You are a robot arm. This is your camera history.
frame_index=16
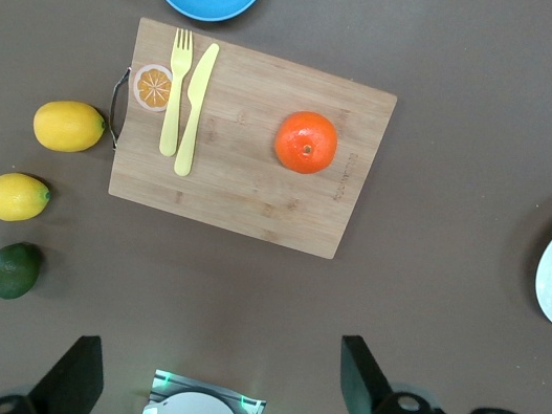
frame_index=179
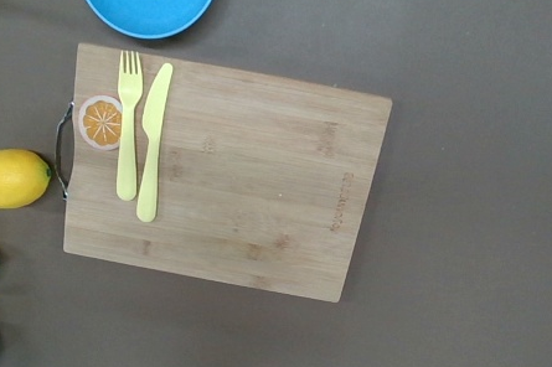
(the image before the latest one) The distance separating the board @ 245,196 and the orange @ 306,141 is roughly thirteen centimetres.
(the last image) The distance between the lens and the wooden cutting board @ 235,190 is fifty-three centimetres.
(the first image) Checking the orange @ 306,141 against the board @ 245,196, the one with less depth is the orange.
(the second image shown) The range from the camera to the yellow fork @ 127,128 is fifty-one centimetres.
